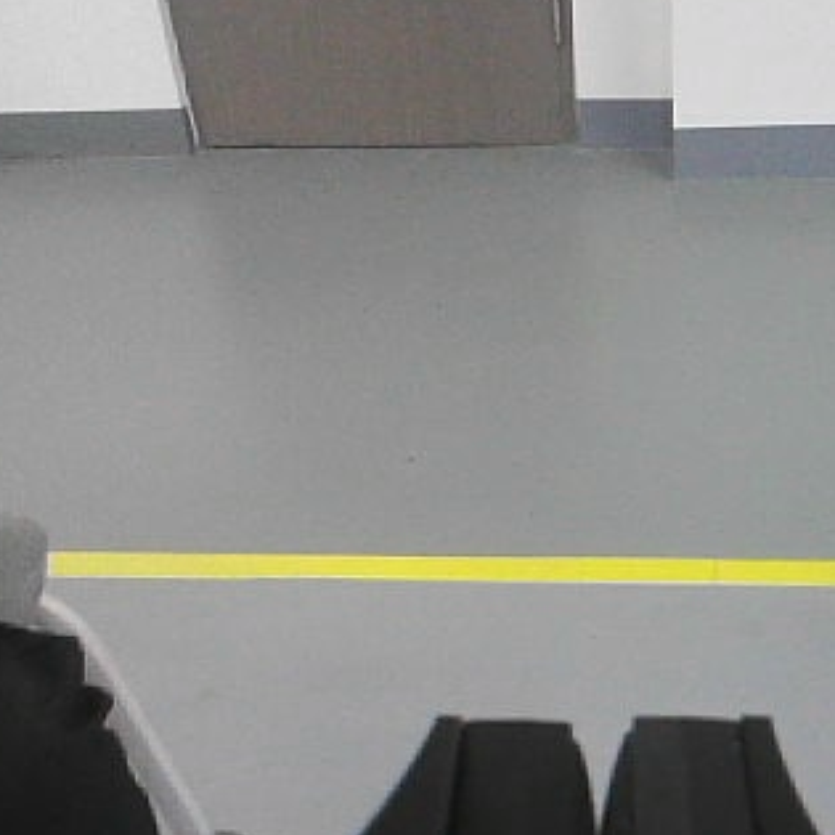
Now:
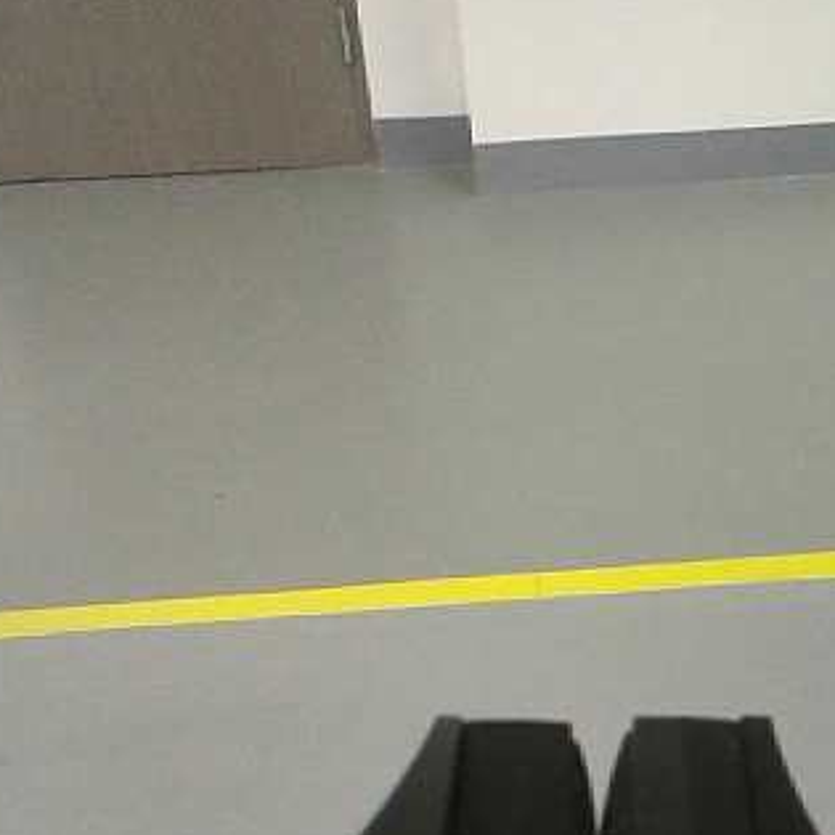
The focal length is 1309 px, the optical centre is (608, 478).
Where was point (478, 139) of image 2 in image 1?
[679, 123]
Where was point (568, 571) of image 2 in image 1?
[747, 560]
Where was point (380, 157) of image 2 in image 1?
[582, 138]
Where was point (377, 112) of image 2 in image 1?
[582, 93]
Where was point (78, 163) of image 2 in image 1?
[295, 131]
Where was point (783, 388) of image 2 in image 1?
out of view
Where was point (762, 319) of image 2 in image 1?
out of view
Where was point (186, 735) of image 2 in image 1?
[372, 687]
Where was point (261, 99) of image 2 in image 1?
[470, 76]
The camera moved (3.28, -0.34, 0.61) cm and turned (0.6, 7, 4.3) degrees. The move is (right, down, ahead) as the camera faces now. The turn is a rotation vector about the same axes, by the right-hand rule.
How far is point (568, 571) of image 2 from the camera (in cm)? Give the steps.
Match in image 1: (747, 560)
Lens distortion: small
With the camera's turn undone = (747, 560) rotated by (-0.6, -7, -4.3) degrees = (593, 569)
Parallax in x = 593 − 568 = 25 px
Pixels from centre = 593 − 608 = -15 px
Depth = (focal length × move right − pixels from centre × move ahead) ÷ parallax = (1309 × 3.28 − (-15) × 0.61) ÷ 25 = (4293.52 − (-9.15)) ÷ 25 = 4302.67 ÷ 25 = 172.1 cm
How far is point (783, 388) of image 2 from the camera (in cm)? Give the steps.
Match in image 1: out of view, so can't triangulate
Depth ≈ 206.7 cm
